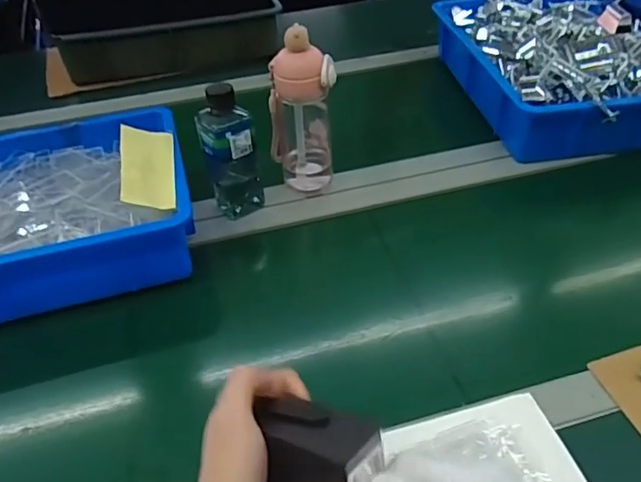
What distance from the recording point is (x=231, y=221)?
2.336 feet

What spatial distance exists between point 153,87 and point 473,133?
65.2cm

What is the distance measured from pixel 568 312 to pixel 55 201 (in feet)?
3.074

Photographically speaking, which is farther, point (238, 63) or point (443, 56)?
point (238, 63)

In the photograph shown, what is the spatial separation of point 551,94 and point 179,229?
558 mm

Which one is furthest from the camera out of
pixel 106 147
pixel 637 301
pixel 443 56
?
pixel 637 301

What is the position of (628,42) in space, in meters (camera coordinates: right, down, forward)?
(0.456, -0.293, 0.800)

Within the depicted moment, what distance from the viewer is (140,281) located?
2.007 feet

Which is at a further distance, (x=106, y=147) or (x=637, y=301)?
(x=637, y=301)

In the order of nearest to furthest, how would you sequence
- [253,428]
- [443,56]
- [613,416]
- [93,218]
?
[253,428] → [613,416] → [93,218] → [443,56]

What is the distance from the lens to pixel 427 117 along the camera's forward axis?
1.061m

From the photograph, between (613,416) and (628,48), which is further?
(628,48)

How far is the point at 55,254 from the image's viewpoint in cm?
52.8

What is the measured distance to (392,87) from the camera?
1056 millimetres

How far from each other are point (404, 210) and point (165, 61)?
1.892 ft

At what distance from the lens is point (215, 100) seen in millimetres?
636

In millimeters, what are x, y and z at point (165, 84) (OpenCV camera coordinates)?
(-320, -323, 1117)

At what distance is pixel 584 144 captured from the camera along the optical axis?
2.435 ft

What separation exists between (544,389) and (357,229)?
0.424 metres

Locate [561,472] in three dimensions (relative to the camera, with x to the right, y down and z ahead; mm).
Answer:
(194, 186, 435)

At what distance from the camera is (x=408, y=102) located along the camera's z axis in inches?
41.76

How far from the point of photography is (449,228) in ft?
2.903

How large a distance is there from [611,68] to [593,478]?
0.591 m
